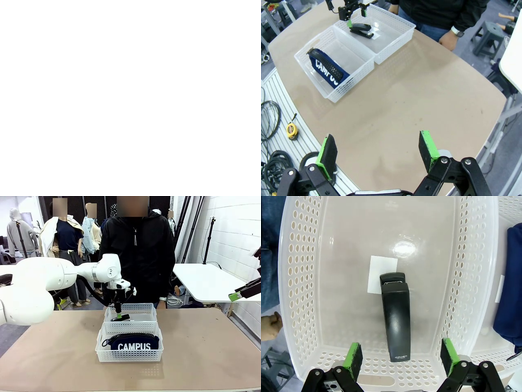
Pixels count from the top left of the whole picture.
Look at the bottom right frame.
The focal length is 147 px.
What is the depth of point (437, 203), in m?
0.169
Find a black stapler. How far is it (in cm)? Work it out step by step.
Location: (395, 318)
Opposite edges: (384, 318), (409, 315)
Size in pixels = sqrt((409 - 384)^2 + (318 - 315)^2) = 25 px
Physical size ≈ 2.7 cm
Depth = focal length * physical size / size in pixels = 147 * 2.7 / 25 = 15.9 cm
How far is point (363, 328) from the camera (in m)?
0.214
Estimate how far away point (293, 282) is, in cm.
13.5
